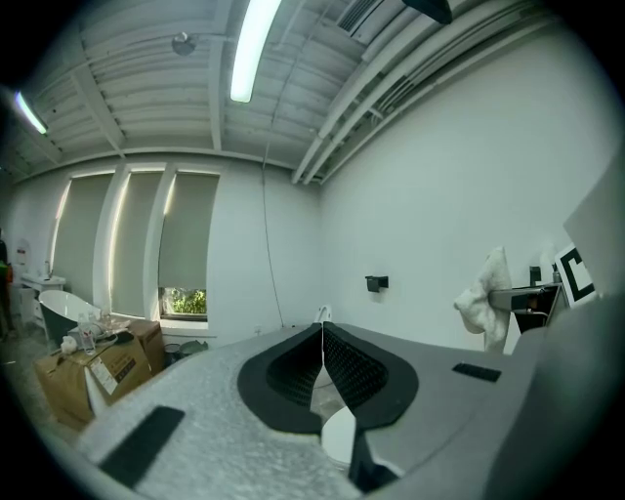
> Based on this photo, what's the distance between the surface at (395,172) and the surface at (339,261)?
1.13 m
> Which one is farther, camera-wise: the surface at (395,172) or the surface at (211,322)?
the surface at (211,322)
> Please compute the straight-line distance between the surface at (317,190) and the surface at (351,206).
0.93 m
